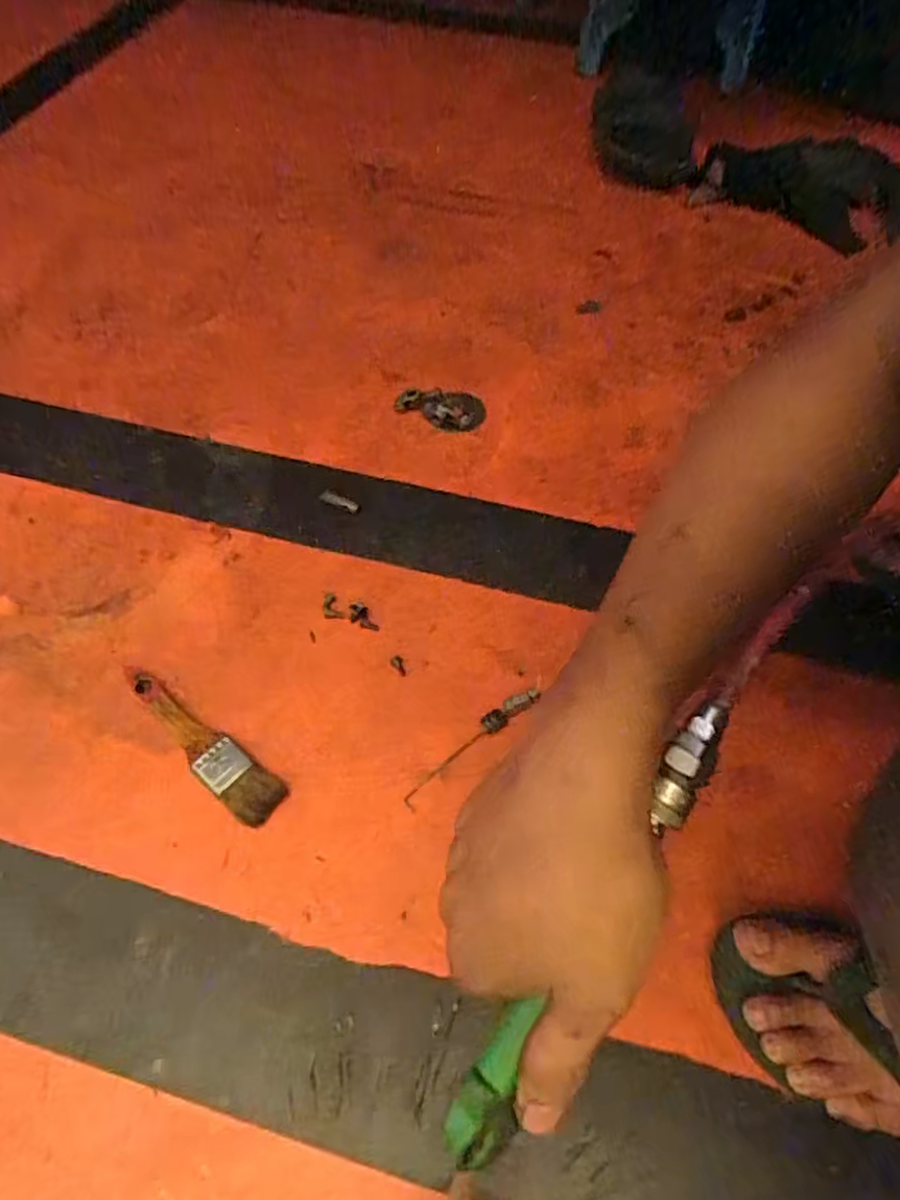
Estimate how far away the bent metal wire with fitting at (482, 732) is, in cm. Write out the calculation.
Edges: (403, 800), (536, 687)
Real span parallel to the image plane ≈ 13.0 cm
Apparent span = √((536 − 403)² + (800 − 687)²) = 175 px
Focal length ≈ 690 px
Distance from the camera = focal length × real span / apparent span = 690 × 13.0 / 175 = 51.3 cm
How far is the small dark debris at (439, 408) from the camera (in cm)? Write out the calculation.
Edges: (394, 406), (486, 414)
Real span parallel to the image plane ≈ 9.5 cm
Apparent span = √((486 − 394)² + (414 − 406)²) = 92 px
Distance from the camera = focal length × real span / apparent span = 690 × 9.5 / 92 = 71.2 cm
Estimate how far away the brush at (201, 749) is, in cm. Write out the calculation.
Edges: (129, 676), (281, 805)
Real span parallel to the image plane ≈ 15.0 cm
Apparent span = √((281 − 129)² + (805 − 676)²) = 199 px
Distance from the camera = focal length × real span / apparent span = 690 × 15.0 / 199 = 52.0 cm
